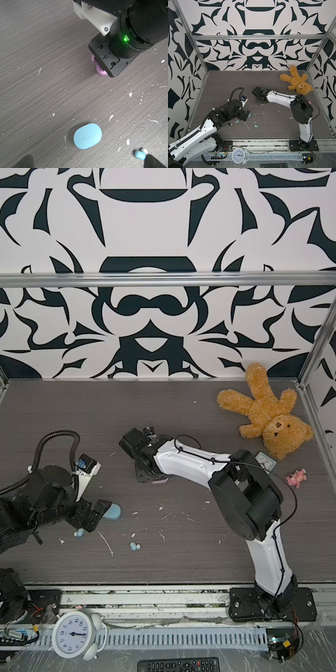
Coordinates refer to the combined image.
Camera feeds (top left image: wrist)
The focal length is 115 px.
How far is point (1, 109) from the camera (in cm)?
26.9
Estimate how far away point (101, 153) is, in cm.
24.4
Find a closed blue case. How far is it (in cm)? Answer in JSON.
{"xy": [87, 136], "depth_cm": 22.8}
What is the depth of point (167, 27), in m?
0.105
